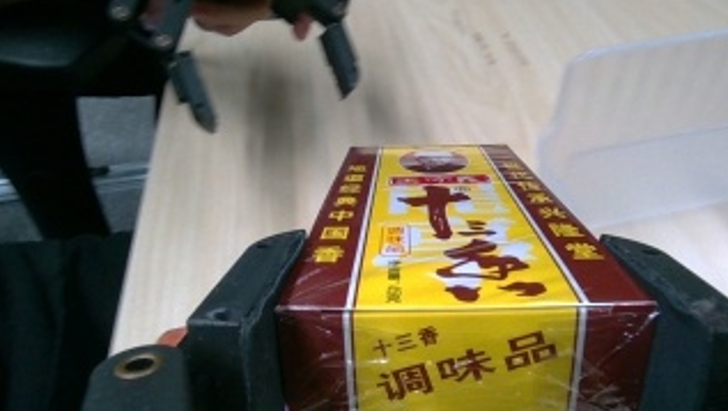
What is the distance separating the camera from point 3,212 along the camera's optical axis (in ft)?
4.166

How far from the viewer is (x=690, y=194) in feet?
0.892

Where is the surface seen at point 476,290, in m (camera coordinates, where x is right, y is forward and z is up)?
(0.018, 0.079, -0.014)

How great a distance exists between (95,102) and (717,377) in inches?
66.07

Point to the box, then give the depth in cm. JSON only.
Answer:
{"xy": [455, 239], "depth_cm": 9.7}

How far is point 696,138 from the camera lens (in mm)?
237

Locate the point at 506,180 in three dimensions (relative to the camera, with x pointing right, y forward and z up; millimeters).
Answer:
(44, 152, 8)

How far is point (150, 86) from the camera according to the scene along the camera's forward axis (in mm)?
1157

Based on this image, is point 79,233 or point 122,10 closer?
point 122,10

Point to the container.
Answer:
[719, 127]

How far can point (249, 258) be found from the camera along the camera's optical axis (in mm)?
89

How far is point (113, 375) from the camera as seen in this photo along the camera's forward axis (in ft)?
0.215

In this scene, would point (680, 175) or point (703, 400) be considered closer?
point (703, 400)

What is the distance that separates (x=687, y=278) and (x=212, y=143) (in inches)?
13.25

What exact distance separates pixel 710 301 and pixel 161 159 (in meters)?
0.350

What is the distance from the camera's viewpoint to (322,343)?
7.8 centimetres

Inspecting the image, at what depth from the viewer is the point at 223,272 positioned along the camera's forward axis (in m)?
0.289

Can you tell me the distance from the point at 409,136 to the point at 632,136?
145 millimetres

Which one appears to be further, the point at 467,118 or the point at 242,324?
the point at 467,118
